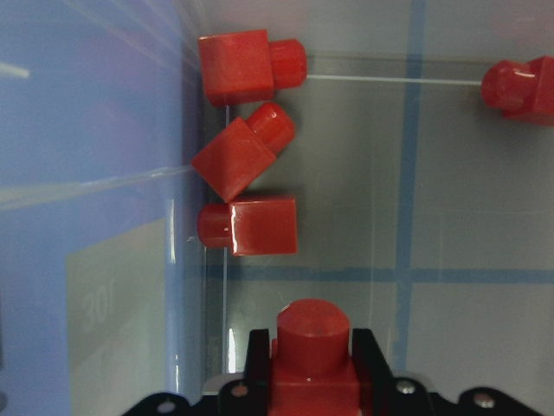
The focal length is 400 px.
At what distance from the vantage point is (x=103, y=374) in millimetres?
140

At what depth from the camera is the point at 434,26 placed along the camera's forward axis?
8.84 inches

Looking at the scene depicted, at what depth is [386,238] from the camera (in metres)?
0.26

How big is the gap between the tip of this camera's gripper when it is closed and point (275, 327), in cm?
11.3

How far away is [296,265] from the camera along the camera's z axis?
0.869ft

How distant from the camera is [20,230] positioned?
0.10 m

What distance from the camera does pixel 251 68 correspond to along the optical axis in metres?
0.21

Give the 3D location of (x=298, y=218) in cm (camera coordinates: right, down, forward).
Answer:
(1.2, 0.6, 26.1)

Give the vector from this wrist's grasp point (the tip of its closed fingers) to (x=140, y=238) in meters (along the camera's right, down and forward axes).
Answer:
(-0.071, -0.045, 0.009)

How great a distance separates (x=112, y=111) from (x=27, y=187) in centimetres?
5.4

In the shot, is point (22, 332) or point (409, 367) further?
point (409, 367)

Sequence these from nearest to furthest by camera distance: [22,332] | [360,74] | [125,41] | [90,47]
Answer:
[22,332] < [90,47] < [125,41] < [360,74]

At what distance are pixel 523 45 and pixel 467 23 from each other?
0.137 ft

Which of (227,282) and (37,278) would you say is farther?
(227,282)

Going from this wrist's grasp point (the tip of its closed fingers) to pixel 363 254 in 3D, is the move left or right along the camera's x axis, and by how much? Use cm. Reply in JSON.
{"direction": "right", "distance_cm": 4.3}

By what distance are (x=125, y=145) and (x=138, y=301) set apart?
65 mm

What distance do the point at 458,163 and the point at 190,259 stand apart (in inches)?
7.03

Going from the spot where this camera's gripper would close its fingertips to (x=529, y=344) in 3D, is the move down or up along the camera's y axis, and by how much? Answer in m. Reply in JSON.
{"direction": "down", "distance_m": 0.035}

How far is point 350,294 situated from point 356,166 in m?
0.09

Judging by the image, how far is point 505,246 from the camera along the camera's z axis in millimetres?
266

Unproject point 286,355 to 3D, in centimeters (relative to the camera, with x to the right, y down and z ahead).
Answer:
(0.2, 4.7, 12.8)

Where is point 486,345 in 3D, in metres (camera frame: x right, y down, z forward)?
(0.142, 0.093, 0.275)

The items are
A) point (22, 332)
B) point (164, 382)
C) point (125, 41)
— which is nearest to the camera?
point (22, 332)

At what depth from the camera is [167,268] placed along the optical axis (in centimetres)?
20.2

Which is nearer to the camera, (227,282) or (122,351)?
(122,351)

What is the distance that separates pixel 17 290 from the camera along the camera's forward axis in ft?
0.32

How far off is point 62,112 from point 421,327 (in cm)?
24.8
